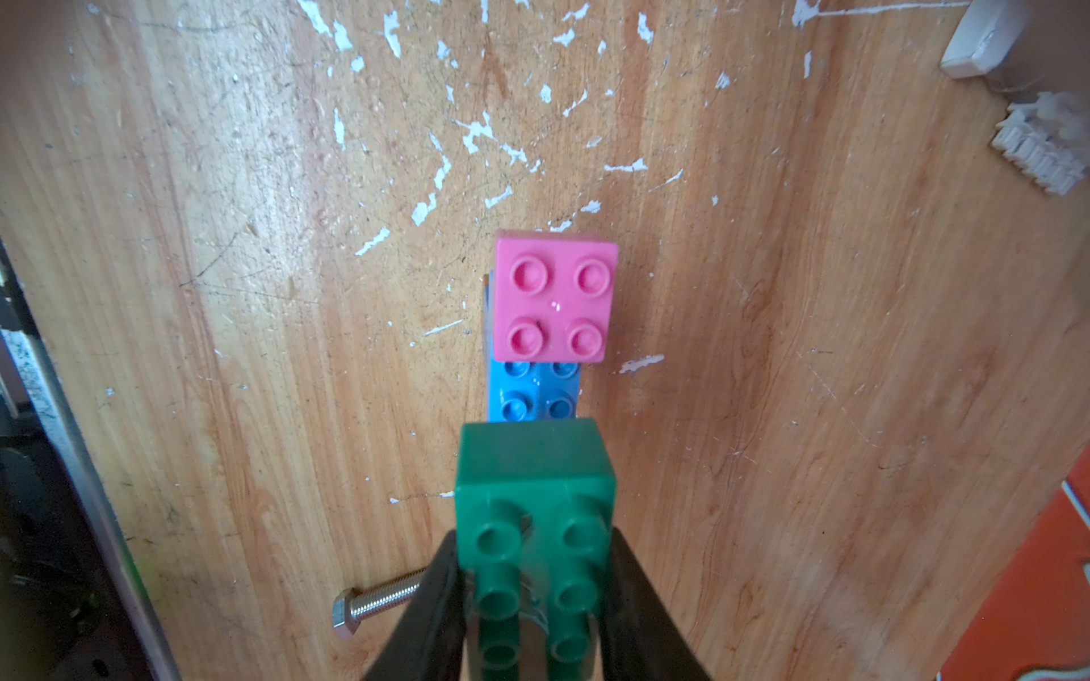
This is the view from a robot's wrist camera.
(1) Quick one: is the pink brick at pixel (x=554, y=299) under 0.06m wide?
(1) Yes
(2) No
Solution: (1)
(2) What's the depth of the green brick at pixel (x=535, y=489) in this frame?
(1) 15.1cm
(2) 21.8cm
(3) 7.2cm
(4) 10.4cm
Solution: (3)
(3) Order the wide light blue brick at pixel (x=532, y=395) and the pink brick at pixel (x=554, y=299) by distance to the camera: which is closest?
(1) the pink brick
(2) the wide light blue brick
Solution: (1)
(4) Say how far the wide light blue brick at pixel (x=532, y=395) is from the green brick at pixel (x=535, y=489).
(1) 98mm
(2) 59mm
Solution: (2)
